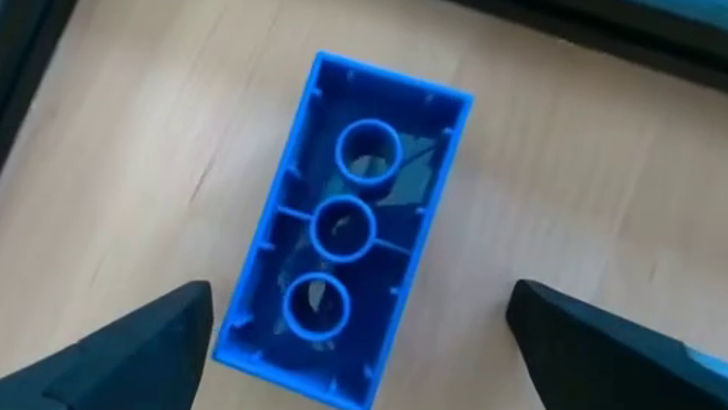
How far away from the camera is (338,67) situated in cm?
9.8

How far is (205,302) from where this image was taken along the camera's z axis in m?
0.09

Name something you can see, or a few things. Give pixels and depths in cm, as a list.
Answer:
- upturned blue block [345, 229]: 10.2 cm

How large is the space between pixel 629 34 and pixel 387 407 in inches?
4.15

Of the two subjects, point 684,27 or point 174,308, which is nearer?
point 174,308

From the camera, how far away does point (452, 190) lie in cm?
11.8

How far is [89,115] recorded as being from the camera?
0.408 feet

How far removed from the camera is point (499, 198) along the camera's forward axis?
11.8 centimetres

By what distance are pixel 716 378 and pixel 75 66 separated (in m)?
0.15

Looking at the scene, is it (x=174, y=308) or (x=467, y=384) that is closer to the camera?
(x=174, y=308)

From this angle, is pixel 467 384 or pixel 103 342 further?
pixel 467 384

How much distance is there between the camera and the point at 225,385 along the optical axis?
11.7 centimetres

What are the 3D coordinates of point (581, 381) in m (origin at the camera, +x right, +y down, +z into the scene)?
(0.037, 0.030, 0.083)

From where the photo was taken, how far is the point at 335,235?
0.331ft

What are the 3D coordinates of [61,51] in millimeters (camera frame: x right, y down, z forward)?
(-84, -43, 126)

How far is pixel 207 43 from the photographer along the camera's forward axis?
0.410ft

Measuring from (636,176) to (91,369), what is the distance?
11.7 centimetres
